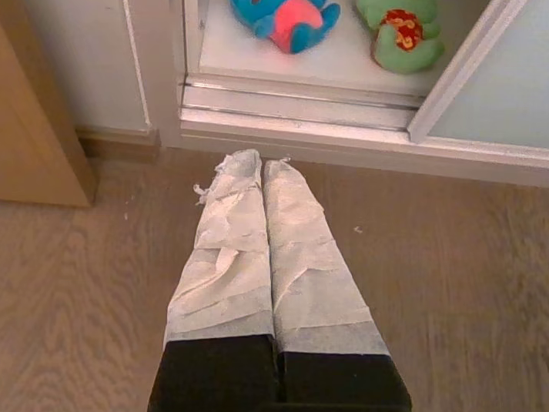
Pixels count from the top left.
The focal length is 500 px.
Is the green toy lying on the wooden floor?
No, it's on the white surface inside the cabinet
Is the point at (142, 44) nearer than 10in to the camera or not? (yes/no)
no
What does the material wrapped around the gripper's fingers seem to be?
It looks like pale, wrinkled tape, similar to masking tape.
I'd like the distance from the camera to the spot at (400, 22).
31.6in
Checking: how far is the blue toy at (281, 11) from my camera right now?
30.7in
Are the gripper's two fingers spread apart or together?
Together
